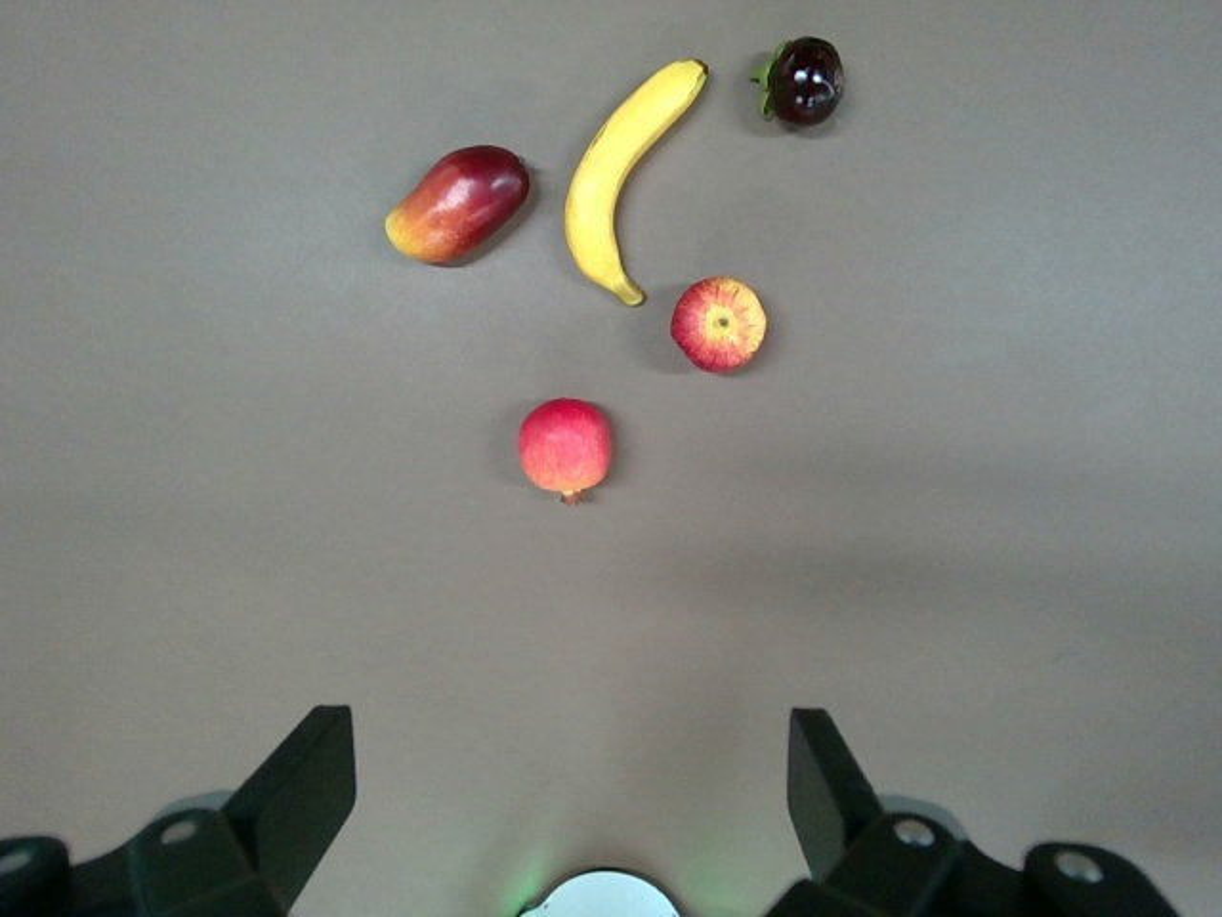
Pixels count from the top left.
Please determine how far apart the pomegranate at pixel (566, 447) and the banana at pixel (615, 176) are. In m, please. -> 0.215 meters.
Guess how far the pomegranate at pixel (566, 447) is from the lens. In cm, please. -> 58.3 centimeters.
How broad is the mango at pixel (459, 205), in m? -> 0.065 meters.
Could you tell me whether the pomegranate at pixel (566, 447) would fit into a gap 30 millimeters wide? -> No.
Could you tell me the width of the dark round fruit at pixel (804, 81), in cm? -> 6.0 centimeters.
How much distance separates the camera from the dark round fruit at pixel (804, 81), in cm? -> 54.4 centimeters.
